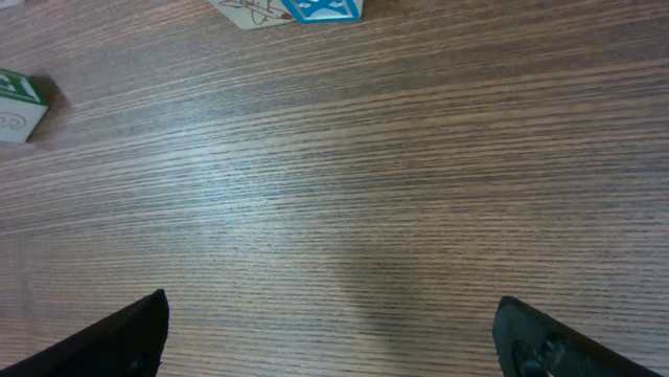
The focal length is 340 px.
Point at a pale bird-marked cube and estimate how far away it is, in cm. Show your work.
Pixel: (24, 106)
Edges: (24, 75), (24, 141)
Apparent size = 141 − 75 = 66 px
True size ≈ 3.9 cm
Distance from the camera = focal length × true size ÷ apparent size = 340 × 3.9 ÷ 66 = 20.1 cm
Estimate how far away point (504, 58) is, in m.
0.13
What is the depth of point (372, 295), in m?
0.14
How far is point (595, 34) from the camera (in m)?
0.12
